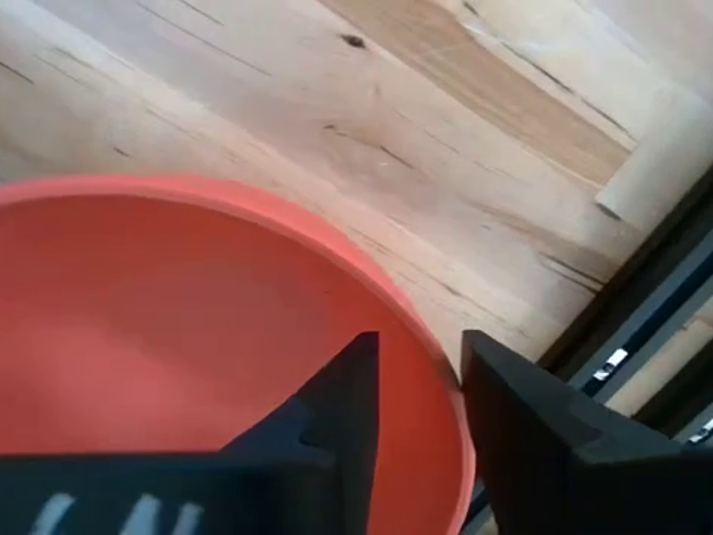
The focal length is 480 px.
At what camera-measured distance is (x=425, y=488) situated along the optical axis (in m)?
0.143

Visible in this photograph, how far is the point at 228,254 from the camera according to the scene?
0.156m

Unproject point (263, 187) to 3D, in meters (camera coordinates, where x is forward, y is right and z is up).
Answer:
(0.159, -0.030, 0.026)

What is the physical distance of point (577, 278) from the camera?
6.77 inches

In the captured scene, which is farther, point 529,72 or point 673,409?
point 673,409

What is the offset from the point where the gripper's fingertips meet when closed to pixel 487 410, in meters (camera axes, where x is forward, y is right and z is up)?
(-0.023, 0.008, -0.007)

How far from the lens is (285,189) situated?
15.9 cm

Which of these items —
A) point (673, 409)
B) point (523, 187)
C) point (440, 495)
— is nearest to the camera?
point (440, 495)

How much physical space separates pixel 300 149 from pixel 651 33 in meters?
0.112

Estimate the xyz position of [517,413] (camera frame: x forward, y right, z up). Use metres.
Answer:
(0.072, 0.025, -0.022)

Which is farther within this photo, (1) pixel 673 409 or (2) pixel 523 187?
(1) pixel 673 409

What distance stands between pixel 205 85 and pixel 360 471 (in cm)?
12.1

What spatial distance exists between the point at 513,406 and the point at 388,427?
8.6 cm

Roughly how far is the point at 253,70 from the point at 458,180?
0.072 meters

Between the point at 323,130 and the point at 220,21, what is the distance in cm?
4.2

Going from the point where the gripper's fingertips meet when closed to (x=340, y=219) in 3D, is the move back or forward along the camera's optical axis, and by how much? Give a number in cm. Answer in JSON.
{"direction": "forward", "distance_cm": 5.5}

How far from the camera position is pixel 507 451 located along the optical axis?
0.077 meters

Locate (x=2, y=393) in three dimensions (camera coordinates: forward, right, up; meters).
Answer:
(0.154, -0.110, -0.039)

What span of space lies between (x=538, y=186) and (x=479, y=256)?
0.101 feet

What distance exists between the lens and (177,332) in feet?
0.561

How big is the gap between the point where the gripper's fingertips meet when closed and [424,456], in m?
0.051

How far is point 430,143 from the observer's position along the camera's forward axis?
153 mm

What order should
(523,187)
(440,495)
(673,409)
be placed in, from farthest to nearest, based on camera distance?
(673,409) → (523,187) → (440,495)

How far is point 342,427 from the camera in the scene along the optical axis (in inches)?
2.53

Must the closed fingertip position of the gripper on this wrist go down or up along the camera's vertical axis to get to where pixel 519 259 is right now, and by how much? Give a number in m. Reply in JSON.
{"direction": "up", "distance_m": 0.021}

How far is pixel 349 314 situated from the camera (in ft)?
0.525

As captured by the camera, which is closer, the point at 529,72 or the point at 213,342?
the point at 529,72
